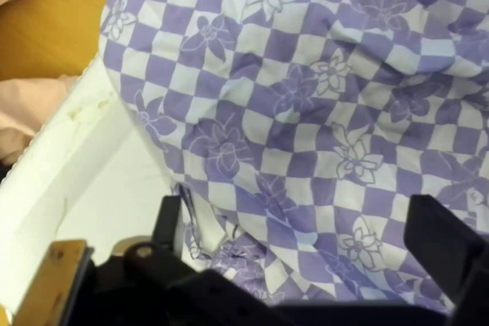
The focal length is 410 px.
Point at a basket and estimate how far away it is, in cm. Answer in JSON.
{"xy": [105, 188], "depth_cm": 25.6}
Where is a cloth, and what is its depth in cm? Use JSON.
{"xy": [313, 103], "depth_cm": 22.1}
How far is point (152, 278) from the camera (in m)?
0.098
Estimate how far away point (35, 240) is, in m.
0.259
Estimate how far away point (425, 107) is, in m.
0.227
